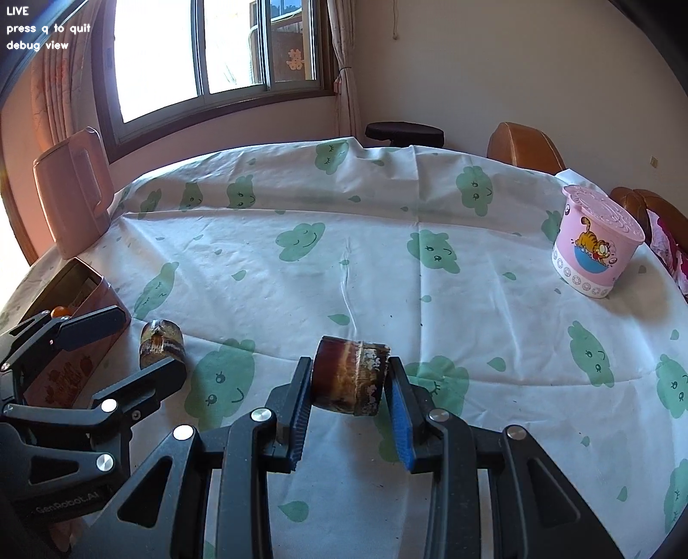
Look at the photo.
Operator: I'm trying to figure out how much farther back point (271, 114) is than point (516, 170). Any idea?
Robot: 109.2 cm
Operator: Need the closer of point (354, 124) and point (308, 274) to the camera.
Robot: point (308, 274)
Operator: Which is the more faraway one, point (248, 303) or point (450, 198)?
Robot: point (450, 198)
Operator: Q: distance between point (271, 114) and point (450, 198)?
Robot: 163.0 cm
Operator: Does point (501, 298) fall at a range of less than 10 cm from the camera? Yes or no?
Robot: no
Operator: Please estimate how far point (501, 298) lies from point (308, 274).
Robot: 15.4 cm
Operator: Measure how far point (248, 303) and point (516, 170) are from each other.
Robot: 33.6 cm
